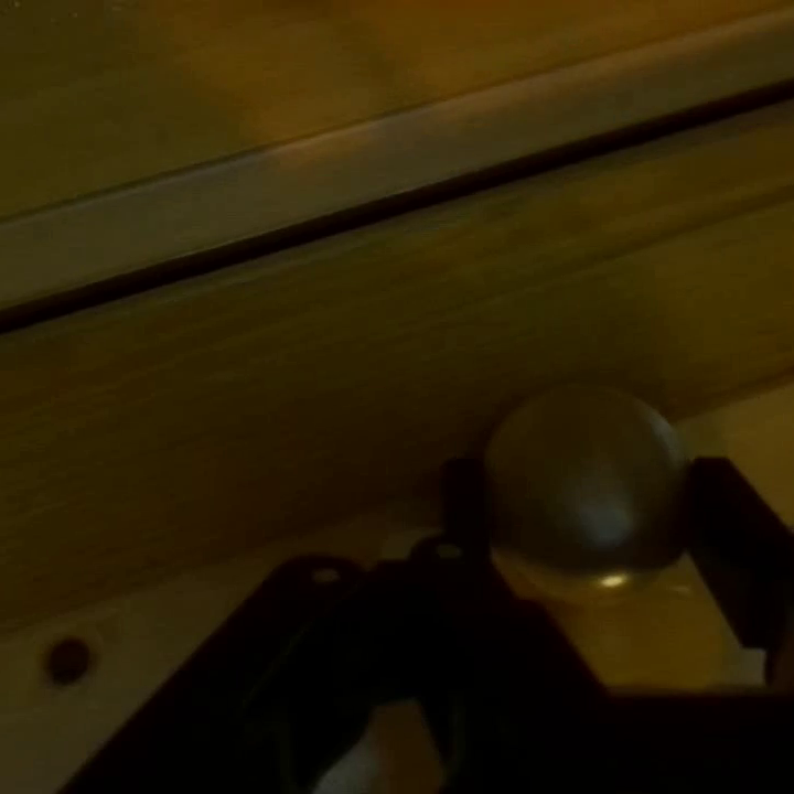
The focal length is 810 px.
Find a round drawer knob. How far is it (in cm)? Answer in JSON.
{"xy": [587, 472], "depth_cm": 16.4}
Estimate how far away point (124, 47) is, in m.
0.254
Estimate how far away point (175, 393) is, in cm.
18.2
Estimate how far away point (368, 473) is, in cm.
18.0
